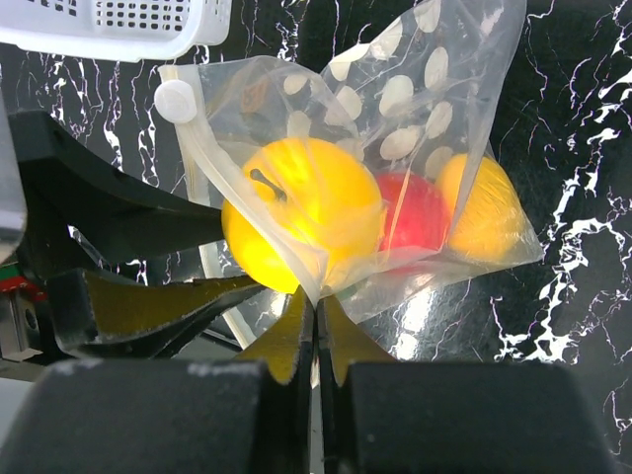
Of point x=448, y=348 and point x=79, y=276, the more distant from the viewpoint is point x=448, y=348.
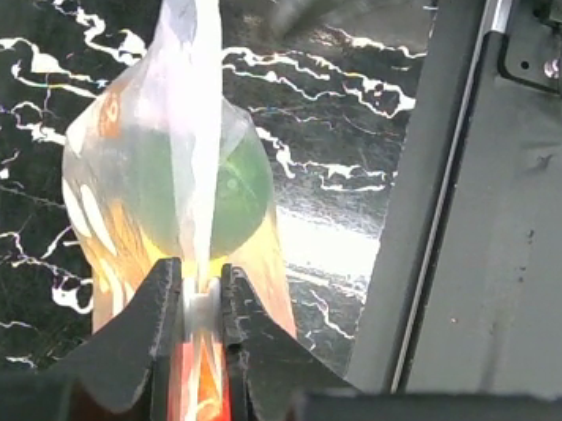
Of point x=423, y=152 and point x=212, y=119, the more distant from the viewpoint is point x=423, y=152.
